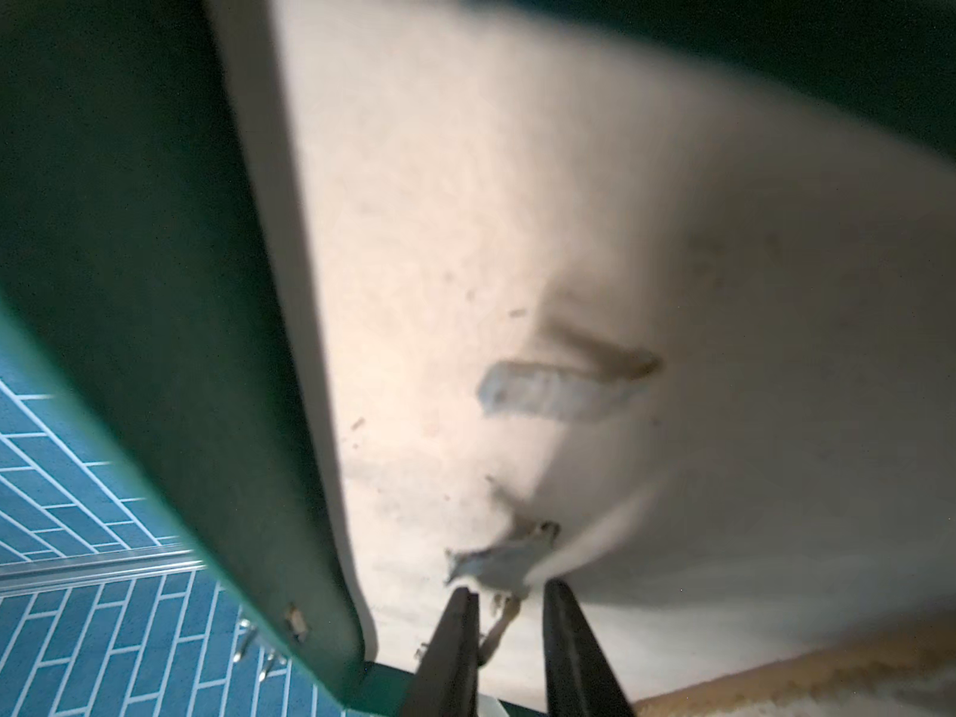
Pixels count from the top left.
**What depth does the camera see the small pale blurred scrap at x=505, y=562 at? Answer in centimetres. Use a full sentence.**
Along the camera's viewing axis, the small pale blurred scrap at x=505, y=562 is 8.6 cm out.

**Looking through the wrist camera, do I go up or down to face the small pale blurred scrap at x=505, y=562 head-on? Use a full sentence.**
Seen from the hand camera, aiming at the small pale blurred scrap at x=505, y=562 calls for a shift up.

